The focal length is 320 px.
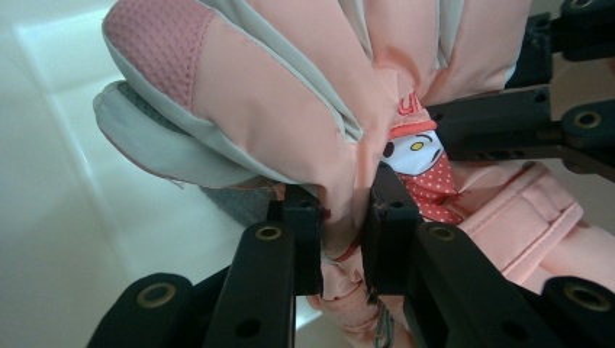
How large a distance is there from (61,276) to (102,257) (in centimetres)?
2.1

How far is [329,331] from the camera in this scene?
0.20 m

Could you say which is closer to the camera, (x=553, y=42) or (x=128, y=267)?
(x=553, y=42)

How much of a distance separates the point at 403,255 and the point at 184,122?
0.196 ft

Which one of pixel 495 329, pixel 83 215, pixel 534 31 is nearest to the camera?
pixel 495 329

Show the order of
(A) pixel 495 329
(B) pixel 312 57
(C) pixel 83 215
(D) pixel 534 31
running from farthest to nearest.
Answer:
(C) pixel 83 215, (D) pixel 534 31, (B) pixel 312 57, (A) pixel 495 329

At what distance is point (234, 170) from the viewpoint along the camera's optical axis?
0.273 feet

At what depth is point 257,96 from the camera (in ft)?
0.23

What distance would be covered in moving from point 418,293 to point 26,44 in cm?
24.5

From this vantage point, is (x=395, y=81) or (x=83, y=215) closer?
(x=395, y=81)

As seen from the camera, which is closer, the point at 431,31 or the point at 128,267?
the point at 431,31

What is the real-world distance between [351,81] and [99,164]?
0.17 meters

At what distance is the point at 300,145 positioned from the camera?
0.08m

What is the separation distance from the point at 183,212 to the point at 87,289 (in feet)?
0.21

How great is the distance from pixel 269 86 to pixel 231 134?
0.01 m

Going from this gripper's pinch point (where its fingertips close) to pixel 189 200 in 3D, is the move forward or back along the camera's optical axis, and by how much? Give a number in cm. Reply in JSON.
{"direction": "forward", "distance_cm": 8.2}

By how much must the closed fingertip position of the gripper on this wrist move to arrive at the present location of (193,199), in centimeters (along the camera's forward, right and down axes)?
(8.3, -8.1, 0.8)

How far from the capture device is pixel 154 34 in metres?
0.06

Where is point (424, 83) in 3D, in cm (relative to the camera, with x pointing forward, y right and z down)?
(8.7, 3.2, -2.5)

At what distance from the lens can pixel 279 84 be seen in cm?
7.2

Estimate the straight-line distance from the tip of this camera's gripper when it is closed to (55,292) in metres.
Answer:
0.17

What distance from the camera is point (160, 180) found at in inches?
7.60

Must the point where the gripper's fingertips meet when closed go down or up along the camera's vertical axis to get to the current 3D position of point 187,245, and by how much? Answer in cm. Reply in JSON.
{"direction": "down", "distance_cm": 3.6}

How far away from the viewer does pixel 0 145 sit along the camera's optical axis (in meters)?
0.17

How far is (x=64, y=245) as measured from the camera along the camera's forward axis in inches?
6.89

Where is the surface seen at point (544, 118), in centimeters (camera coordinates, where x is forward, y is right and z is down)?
(7.5, 5.7, -1.4)

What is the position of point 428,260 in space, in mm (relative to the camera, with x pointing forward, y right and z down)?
(60, 23, 16)
